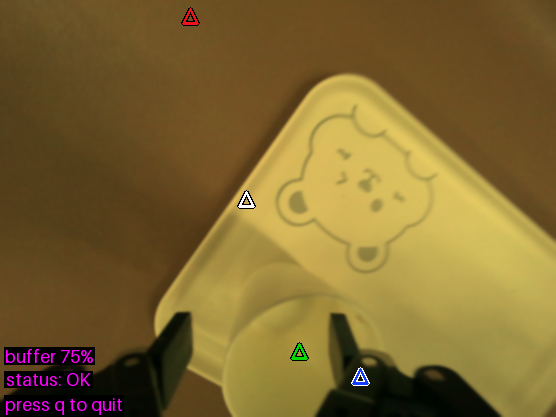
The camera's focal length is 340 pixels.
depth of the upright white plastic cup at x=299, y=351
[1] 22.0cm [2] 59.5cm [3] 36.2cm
[1] 22.0cm
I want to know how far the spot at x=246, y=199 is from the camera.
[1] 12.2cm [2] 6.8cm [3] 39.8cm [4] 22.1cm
[4] 22.1cm
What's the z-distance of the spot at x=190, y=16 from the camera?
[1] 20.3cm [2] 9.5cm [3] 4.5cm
[1] 20.3cm
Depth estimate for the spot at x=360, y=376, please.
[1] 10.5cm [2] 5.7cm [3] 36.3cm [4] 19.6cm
[1] 10.5cm
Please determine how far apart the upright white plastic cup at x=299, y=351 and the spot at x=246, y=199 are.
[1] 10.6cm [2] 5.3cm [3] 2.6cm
[1] 10.6cm
